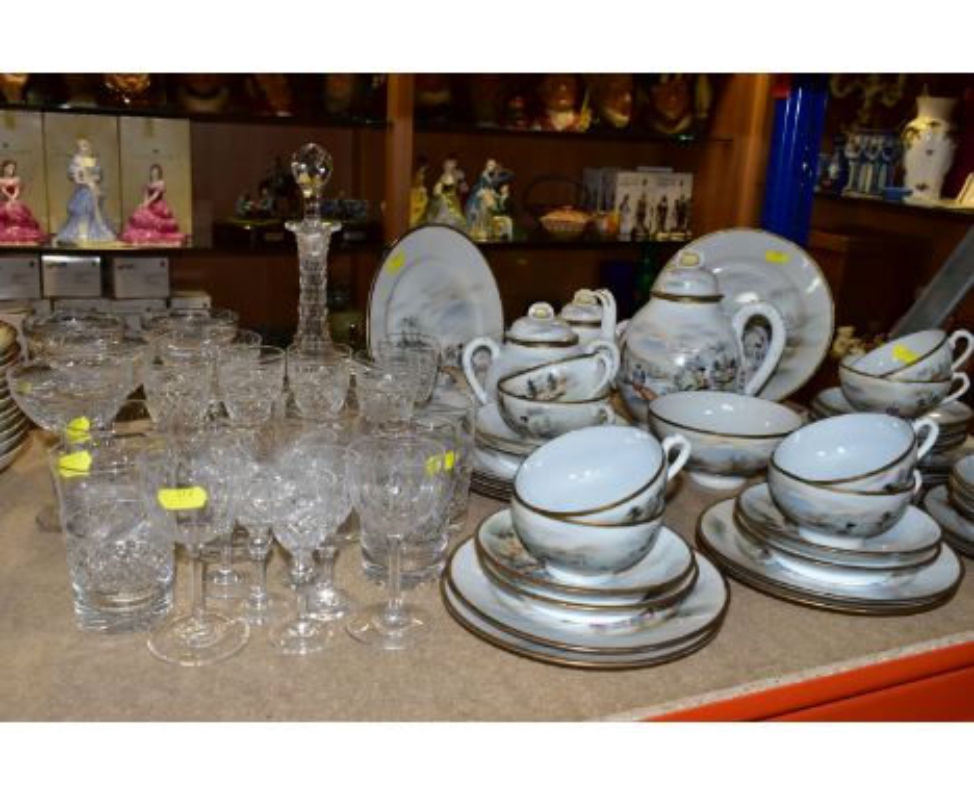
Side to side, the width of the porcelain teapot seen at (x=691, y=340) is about 14.5 cm.
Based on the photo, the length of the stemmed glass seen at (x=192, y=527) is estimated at 15.9 cm.
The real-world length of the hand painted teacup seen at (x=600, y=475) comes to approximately 12.7 cm.
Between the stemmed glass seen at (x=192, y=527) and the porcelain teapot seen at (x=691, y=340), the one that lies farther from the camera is the porcelain teapot.
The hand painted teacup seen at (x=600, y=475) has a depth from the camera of 108.3 cm.
